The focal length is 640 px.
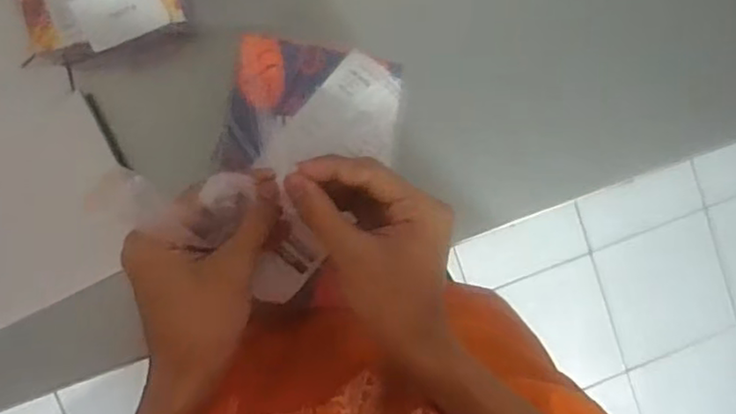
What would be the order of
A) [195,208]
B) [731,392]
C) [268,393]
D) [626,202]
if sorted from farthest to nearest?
1. [731,392]
2. [626,202]
3. [268,393]
4. [195,208]

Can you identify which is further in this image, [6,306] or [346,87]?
[6,306]

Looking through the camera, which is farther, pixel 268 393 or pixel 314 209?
pixel 268 393

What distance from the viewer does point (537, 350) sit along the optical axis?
575 mm

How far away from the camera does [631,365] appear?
1.51 metres

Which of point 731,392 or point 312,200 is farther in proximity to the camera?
point 731,392

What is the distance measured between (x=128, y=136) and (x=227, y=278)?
256 mm

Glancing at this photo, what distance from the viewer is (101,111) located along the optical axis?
540 millimetres

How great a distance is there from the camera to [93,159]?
1.848 feet

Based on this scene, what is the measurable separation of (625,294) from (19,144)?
1.34 metres

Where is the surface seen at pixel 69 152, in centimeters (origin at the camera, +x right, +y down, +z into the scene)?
(-26.0, -4.8, 55.8)

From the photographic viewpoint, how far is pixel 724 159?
4.698ft

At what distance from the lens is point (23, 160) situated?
54.2cm

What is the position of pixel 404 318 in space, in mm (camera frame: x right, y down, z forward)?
(21, 62, 366)

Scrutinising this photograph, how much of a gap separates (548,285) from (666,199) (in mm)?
333

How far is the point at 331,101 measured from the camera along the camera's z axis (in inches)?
16.76

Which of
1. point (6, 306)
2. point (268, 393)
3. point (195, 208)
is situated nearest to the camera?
point (195, 208)

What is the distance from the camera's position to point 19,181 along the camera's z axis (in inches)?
21.24

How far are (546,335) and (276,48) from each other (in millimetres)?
1286

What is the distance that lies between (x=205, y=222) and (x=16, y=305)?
0.27 m

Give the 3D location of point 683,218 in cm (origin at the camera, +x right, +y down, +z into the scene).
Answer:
(73.2, 2.2, 148.1)

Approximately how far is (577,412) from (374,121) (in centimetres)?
26.9

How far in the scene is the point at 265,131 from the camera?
0.42 m
